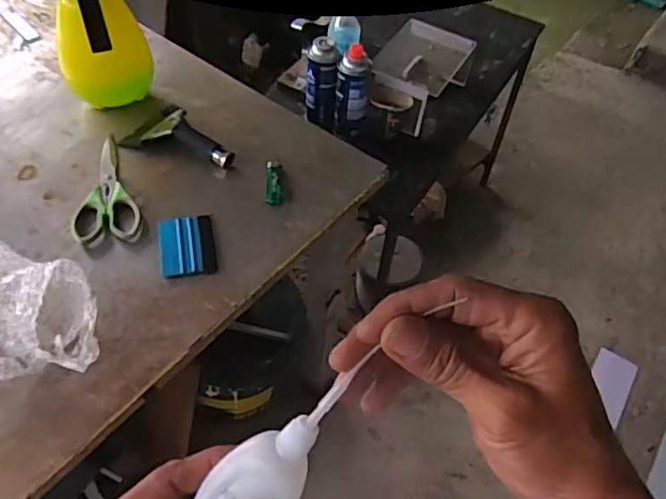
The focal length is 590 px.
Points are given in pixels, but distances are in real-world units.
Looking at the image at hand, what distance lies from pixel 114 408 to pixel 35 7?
0.846 meters

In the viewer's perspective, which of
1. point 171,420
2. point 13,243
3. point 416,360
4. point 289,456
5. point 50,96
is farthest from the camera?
point 171,420

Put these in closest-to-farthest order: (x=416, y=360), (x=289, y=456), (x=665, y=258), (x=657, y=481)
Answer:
(x=416, y=360), (x=289, y=456), (x=657, y=481), (x=665, y=258)

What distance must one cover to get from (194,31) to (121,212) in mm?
1405

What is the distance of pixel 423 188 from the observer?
1225mm

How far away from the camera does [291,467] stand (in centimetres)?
29.0

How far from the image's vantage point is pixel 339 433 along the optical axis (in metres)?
1.352

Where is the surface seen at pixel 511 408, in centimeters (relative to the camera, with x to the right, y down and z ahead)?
(7.4, 6.6, 24.6)

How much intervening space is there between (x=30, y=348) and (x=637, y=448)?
1.417 m

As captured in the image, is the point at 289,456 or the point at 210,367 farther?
the point at 210,367

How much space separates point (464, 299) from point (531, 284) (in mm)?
1544

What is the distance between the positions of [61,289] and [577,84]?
2.122 m

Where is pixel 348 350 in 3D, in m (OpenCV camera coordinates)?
(0.007, 0.047, 0.275)

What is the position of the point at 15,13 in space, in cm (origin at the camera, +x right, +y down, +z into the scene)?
(-58.9, -44.0, 110.8)

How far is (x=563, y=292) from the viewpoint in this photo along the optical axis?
167.0 cm

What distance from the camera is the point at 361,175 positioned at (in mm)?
917

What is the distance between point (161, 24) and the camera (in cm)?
186.2

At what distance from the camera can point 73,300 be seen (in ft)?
2.430

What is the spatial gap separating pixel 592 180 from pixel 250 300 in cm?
158.3

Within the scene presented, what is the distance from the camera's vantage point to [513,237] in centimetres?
179.3

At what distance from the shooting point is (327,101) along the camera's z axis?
3.883 feet

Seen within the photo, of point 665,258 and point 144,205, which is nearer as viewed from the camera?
point 144,205

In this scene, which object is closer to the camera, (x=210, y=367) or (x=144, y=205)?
(x=144, y=205)
